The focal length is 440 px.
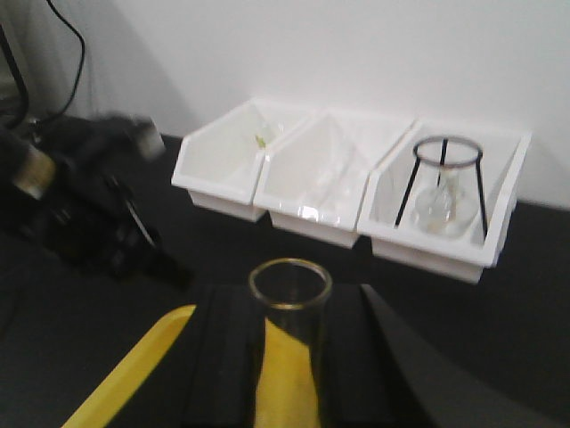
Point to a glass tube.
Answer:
[290, 332]

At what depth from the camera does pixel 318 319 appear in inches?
3.80

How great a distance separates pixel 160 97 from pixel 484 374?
811 millimetres

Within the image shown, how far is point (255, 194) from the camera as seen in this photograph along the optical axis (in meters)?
0.629

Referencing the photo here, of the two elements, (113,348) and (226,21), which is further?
(226,21)

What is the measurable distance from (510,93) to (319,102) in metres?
0.296

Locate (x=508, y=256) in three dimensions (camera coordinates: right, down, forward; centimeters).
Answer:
(28.2, 7.1, 55.8)

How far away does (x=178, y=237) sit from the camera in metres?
0.667

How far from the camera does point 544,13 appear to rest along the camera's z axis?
531mm

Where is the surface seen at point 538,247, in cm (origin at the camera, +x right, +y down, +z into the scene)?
(32.5, 6.0, 56.7)

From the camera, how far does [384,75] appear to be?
0.673 m

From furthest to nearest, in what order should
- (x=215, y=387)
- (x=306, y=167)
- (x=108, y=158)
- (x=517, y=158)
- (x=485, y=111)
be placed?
(x=306, y=167) → (x=485, y=111) → (x=517, y=158) → (x=108, y=158) → (x=215, y=387)

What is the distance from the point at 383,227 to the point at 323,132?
0.258m

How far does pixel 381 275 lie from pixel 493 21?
353mm

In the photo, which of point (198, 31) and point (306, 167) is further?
point (198, 31)

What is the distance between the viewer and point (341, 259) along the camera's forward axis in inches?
22.91

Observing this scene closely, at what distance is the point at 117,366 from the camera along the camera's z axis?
0.441 meters

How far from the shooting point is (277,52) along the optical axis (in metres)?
0.751
